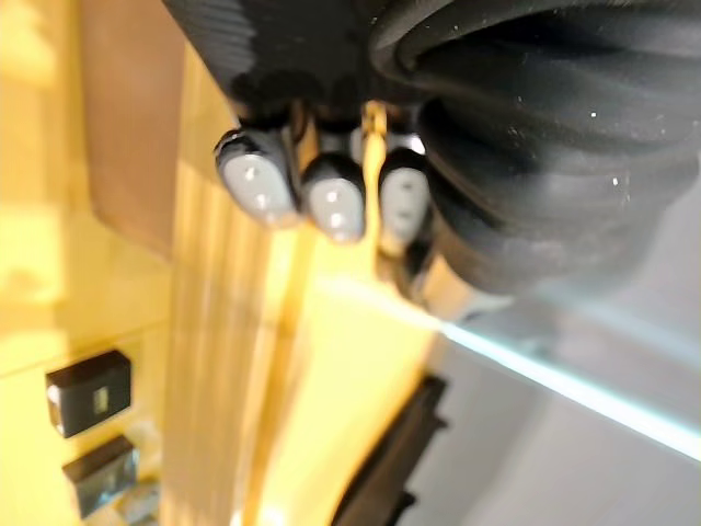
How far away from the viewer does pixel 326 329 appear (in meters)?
0.155

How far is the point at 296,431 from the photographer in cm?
17.4

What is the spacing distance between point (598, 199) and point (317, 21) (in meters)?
0.058

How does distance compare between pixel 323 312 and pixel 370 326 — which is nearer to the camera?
pixel 323 312

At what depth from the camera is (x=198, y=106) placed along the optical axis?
109 millimetres

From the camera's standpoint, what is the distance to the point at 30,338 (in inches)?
17.96

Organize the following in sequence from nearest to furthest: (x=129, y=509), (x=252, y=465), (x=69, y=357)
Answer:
(x=252, y=465) < (x=69, y=357) < (x=129, y=509)

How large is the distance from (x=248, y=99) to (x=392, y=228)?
1.86 inches

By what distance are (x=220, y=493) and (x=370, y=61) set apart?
0.640 feet

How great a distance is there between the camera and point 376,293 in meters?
0.194

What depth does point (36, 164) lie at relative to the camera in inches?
15.52

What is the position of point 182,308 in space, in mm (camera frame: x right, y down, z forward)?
(-77, 16, 143)

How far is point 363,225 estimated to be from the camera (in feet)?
0.313

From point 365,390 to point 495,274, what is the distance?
19.0cm

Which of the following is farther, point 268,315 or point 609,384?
point 609,384

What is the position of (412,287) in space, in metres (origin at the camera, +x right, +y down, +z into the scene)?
(0.019, 0.006, 0.120)

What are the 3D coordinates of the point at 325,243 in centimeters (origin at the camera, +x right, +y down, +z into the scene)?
(-1.3, -1.0, 12.3)

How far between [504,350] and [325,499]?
0.649m

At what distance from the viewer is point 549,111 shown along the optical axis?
0.046 metres

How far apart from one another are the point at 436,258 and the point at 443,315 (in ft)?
0.083

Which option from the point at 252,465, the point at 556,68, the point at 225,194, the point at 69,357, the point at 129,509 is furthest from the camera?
the point at 129,509

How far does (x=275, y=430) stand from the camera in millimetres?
153

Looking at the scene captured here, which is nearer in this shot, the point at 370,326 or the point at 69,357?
the point at 370,326
